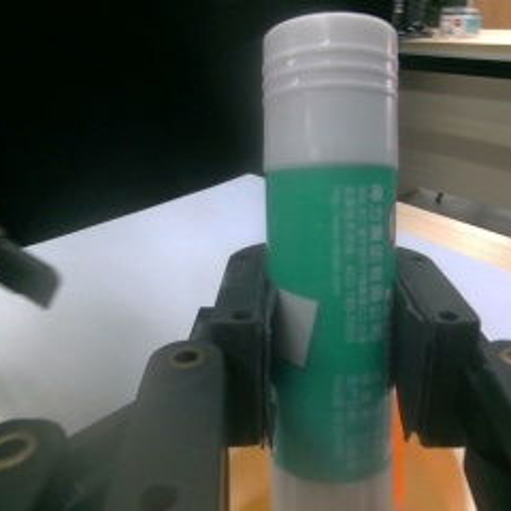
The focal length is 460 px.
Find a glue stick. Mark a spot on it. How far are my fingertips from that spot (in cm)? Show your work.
Where the fingertips would meet: pixel (323, 282), depth ≈ 11.2 cm
Glue stick: pixel (328, 67), depth ≈ 8.3 cm
Ahead = object depth − fingertip depth = 8.3 − 11.2 = -2.9 cm
Right of the fingertips ≈ -0.1 cm
Down from the fingertips ≈ -4.0 cm
Straight-line distance = √(ahead² + right² + down²) = √((-2.9)² + (-0.1)² + (-4.0)²) = 4.9 cm
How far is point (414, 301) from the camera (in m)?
0.085
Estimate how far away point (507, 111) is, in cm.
133.6
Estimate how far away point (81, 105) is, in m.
0.632
